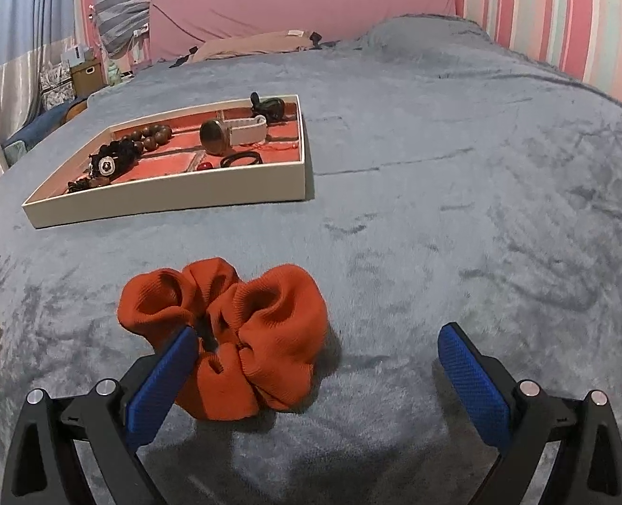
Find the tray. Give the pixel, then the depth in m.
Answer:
[173, 199], 0.225 m

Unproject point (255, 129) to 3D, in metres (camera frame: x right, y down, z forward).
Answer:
(-0.063, -0.138, 0.305)

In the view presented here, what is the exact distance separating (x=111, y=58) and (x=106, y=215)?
2220 millimetres

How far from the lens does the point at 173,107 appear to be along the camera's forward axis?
0.521 metres

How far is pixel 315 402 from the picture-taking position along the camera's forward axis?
0.410 ft

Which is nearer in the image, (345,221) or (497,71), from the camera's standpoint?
(345,221)

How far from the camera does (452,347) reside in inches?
3.85

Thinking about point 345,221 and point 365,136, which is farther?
point 365,136

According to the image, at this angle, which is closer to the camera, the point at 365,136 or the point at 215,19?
the point at 365,136

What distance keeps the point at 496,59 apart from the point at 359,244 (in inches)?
26.49

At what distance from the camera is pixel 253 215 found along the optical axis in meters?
0.226

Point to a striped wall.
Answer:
[575,28]

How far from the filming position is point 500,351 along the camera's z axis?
13.2cm

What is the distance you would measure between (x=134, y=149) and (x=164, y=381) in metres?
0.343

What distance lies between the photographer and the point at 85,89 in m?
1.367

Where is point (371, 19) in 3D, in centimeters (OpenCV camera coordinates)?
(35.7, -139.0, 131.2)

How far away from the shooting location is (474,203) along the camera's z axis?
0.740 feet

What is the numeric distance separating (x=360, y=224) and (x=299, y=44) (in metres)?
1.517

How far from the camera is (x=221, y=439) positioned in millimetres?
110

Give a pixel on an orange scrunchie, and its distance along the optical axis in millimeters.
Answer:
(239,336), 111 millimeters
